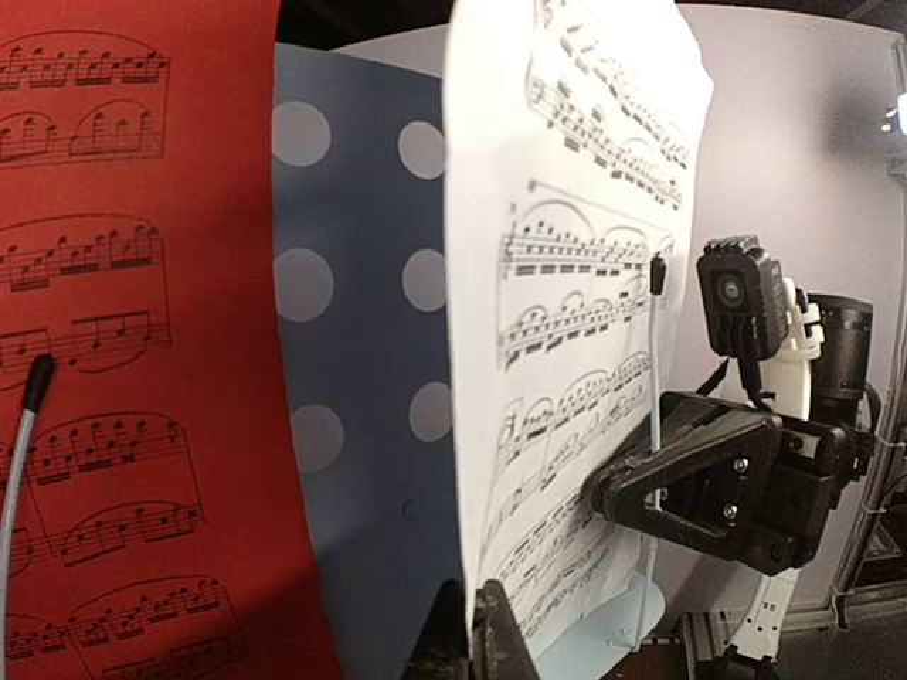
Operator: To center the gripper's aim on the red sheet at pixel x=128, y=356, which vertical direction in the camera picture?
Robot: up
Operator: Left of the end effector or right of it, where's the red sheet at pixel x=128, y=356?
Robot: left
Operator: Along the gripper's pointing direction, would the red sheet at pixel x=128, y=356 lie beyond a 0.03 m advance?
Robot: No
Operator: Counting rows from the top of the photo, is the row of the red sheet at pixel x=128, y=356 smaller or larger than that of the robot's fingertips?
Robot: Smaller
